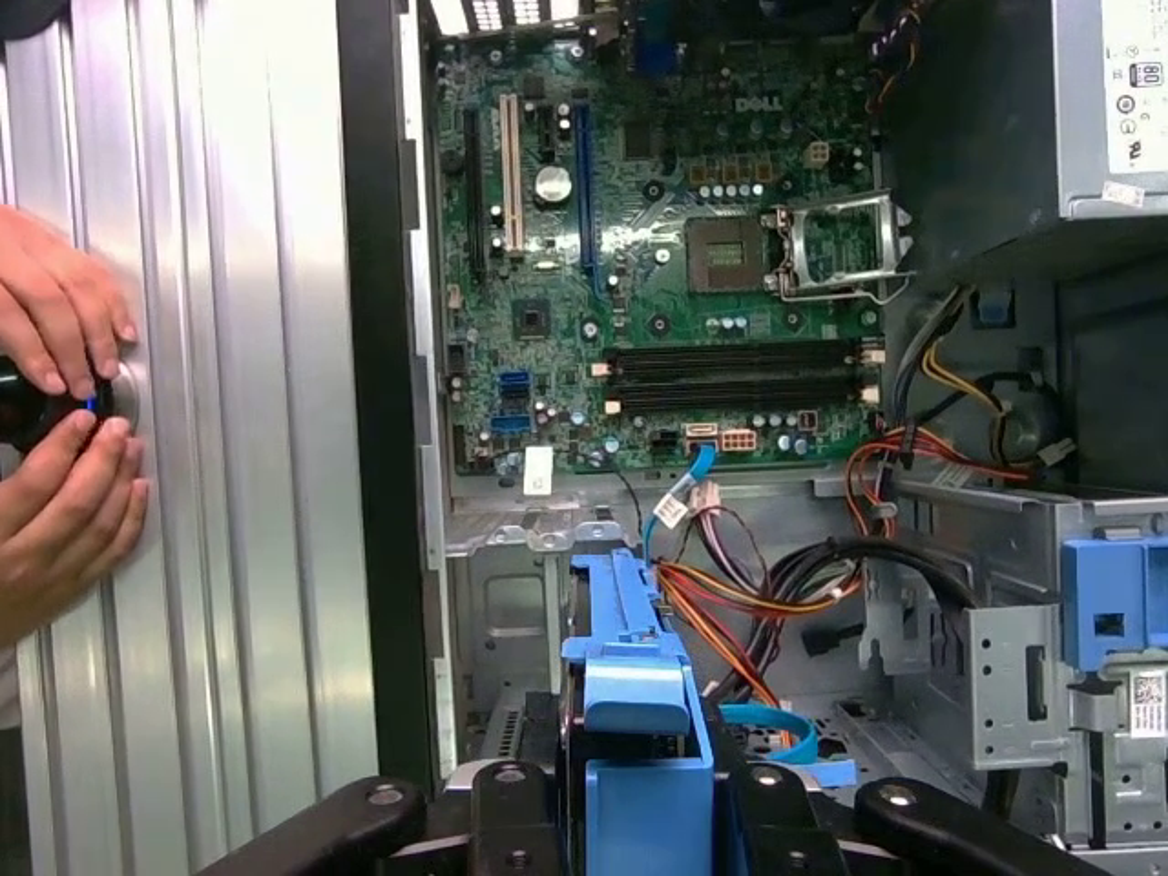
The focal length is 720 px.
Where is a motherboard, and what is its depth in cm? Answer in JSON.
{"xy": [623, 333], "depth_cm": 40.3}
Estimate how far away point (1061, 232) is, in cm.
28.2
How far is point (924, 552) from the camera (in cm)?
33.8
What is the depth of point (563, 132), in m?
0.398
